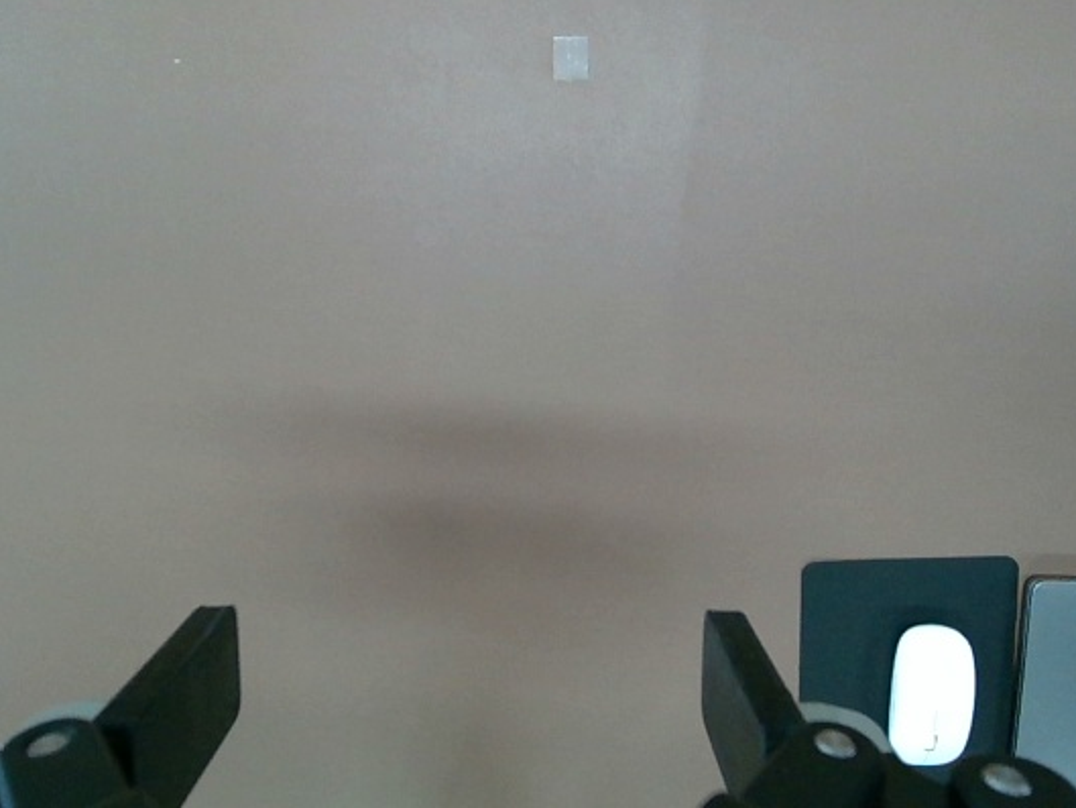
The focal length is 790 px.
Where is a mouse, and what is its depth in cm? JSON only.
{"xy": [934, 674], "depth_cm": 57.9}
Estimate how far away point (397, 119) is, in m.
0.558
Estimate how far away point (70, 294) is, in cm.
57.8
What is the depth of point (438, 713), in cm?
61.0
